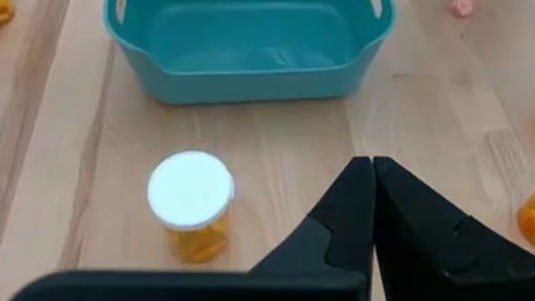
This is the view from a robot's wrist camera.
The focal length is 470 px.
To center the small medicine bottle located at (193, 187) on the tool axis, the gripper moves 8.2 cm to the left and 8.0 cm down.
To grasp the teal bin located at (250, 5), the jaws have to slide left.
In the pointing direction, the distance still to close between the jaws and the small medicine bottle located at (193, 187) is 12.2 cm.
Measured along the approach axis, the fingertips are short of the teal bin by 34.6 cm.
